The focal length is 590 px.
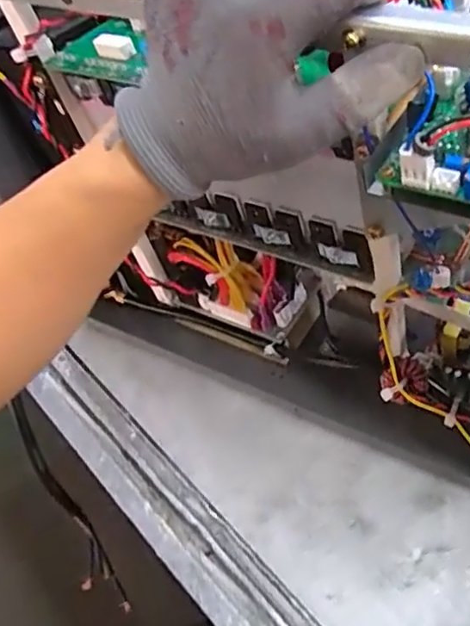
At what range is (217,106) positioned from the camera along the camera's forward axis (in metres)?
0.22

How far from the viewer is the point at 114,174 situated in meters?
0.26

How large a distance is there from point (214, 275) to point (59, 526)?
1051 millimetres

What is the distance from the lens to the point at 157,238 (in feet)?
1.69

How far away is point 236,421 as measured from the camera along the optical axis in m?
0.47

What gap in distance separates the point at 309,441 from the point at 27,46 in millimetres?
308

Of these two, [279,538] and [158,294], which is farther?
[158,294]

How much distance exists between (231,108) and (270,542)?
0.29 m

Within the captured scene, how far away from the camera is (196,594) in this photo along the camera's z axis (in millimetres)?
406

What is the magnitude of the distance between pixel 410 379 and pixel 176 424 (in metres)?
0.19

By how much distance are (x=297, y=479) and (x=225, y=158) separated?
25.8cm

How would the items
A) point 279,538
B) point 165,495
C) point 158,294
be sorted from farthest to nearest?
point 158,294, point 165,495, point 279,538

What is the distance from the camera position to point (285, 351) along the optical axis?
1.548ft

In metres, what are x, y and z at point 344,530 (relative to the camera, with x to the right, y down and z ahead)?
(0.075, 0.136, 0.397)

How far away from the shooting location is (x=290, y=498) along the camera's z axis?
0.42 metres

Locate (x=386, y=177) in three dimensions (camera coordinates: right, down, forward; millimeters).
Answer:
(63, -56, 234)

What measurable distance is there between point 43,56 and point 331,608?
0.37 meters

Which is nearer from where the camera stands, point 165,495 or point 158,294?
point 165,495

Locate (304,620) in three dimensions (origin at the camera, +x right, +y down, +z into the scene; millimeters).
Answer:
(47, 178, 380)

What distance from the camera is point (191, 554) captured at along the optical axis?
42.5 cm

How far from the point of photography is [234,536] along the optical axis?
422 mm

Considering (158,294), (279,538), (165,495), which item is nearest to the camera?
(279,538)
